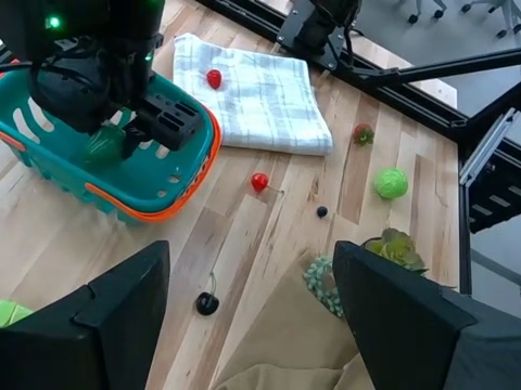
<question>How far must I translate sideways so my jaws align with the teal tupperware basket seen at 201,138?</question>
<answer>Left by 4.1 centimeters</answer>
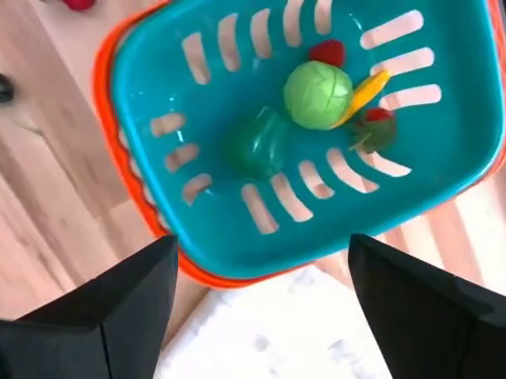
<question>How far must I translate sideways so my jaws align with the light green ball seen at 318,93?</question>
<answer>Right by 4.9 centimeters</answer>
